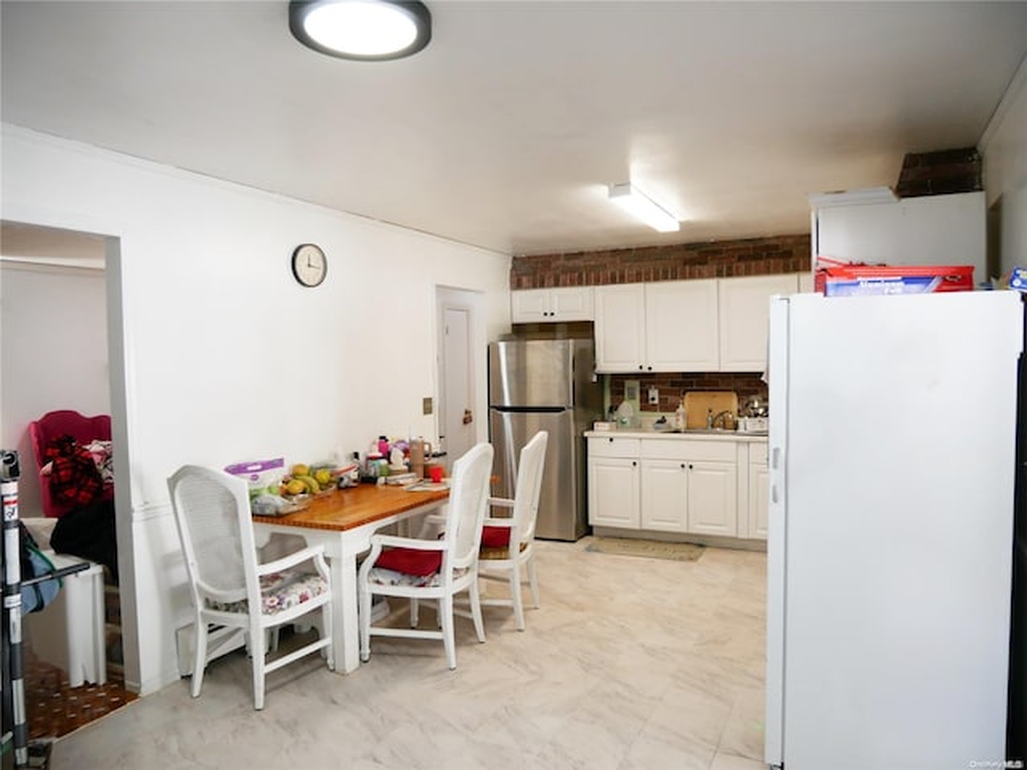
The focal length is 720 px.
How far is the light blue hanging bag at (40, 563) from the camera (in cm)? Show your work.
Endpoints: (22, 521), (24, 614)
True size: about 33.8 cm
Size in the image = sqrt((24 - 22)^2 + (614 - 521)^2) = 93 px
Distance = focal length * true size / size in the image = 720 * 33.8 / 93 = 261.7 cm
